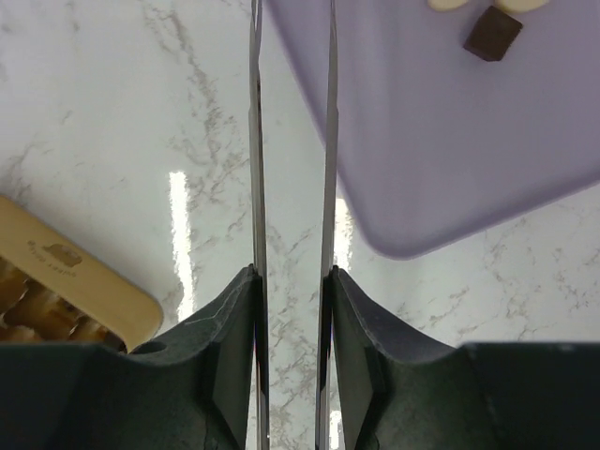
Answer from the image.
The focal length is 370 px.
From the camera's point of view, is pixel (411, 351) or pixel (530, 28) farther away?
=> Pixel (530, 28).
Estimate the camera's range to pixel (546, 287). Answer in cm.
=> Approximately 29.7 centimeters.
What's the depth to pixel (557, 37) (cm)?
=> Approximately 25.6 centimeters.
